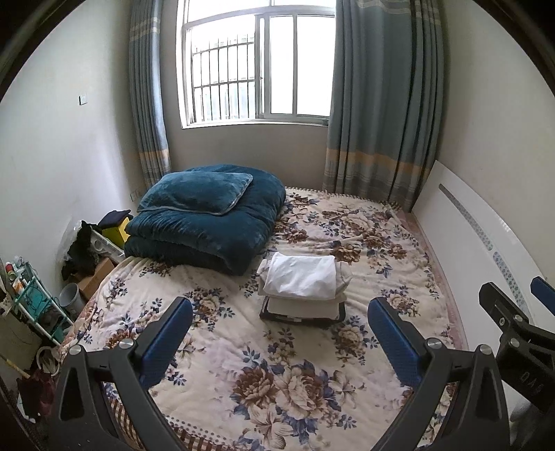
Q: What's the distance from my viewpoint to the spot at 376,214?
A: ~1.44 m
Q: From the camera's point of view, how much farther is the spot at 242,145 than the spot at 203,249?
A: ~0.92 m
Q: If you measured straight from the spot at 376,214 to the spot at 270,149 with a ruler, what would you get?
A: ~1.09 m
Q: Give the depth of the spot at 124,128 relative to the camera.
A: ~1.72 m
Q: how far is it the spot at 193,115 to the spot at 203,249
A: ~1.86 m
